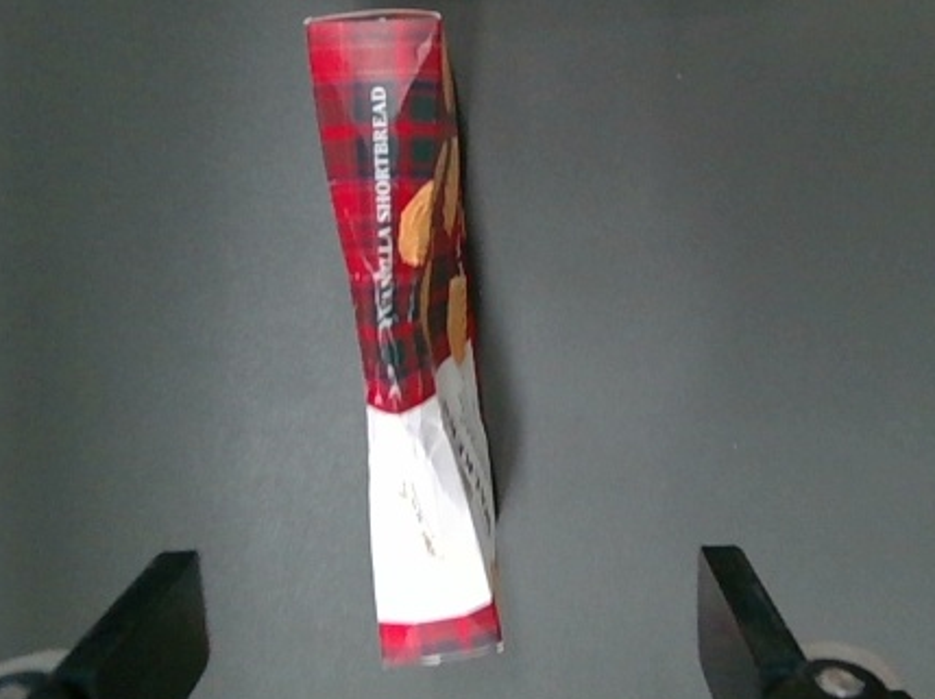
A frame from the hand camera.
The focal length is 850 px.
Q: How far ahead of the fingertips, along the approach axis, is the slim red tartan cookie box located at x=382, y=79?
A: 10.2 centimetres
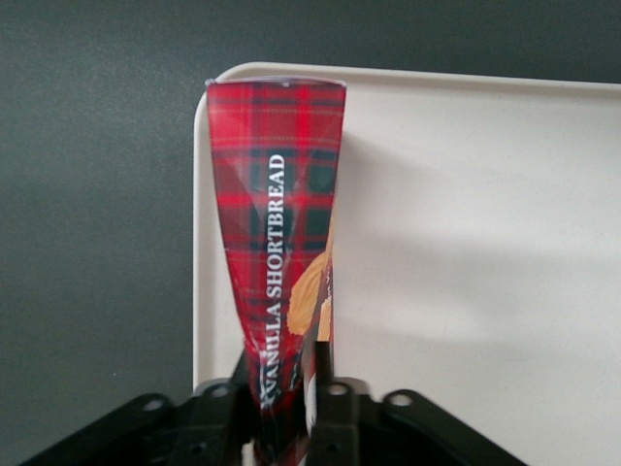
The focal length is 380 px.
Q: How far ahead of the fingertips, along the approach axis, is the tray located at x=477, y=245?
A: 6.2 centimetres
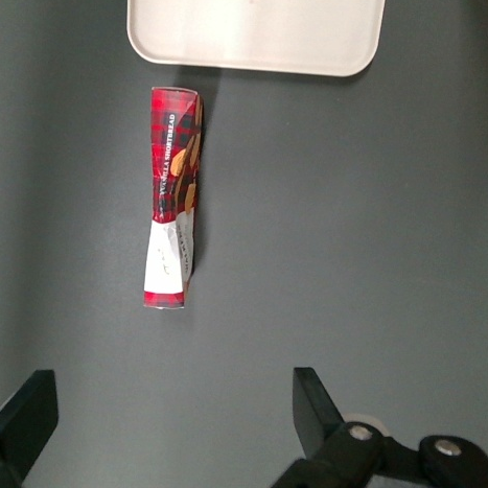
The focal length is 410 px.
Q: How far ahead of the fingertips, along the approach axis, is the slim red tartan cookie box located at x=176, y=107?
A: 22.0 centimetres
